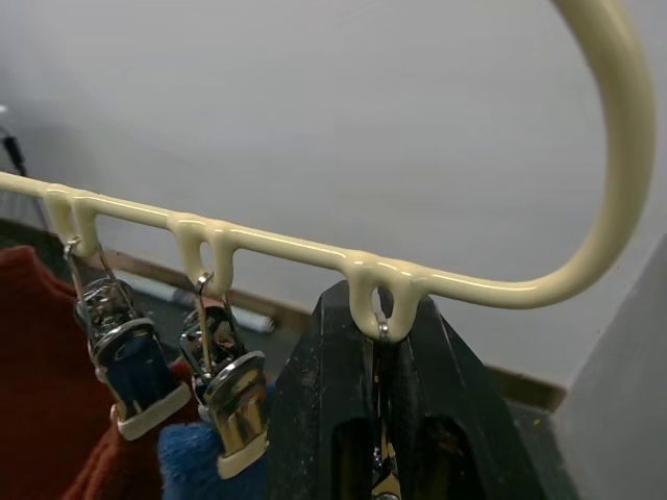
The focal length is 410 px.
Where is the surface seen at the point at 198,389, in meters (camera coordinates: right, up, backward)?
(-0.037, -0.039, -0.109)

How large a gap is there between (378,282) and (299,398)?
0.078 ft

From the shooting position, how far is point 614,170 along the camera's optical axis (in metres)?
0.057

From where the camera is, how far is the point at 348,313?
0.079m

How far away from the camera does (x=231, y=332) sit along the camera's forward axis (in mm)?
106

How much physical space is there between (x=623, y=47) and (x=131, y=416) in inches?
5.16

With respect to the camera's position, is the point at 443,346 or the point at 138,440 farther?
the point at 138,440

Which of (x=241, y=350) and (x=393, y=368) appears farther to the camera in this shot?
(x=241, y=350)

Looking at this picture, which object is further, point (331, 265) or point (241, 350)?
point (241, 350)

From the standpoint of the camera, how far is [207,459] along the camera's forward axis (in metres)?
0.102

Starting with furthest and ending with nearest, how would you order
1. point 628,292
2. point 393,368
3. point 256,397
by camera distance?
point 628,292 → point 256,397 → point 393,368

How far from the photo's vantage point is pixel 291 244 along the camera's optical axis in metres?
0.078

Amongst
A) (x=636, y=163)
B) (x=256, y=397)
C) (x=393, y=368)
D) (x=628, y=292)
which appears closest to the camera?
(x=636, y=163)

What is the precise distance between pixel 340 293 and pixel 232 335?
3.7 cm

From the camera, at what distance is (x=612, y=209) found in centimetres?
5.9

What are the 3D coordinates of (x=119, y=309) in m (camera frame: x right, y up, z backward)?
(-0.060, -0.018, -0.113)

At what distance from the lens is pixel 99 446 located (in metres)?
0.115

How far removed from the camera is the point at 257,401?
0.102m

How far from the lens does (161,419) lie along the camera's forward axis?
0.354 feet

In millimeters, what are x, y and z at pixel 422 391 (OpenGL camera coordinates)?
(14, -23, -63)

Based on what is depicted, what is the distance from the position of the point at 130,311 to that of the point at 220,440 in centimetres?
4.3

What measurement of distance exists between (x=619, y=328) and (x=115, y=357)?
0.946m
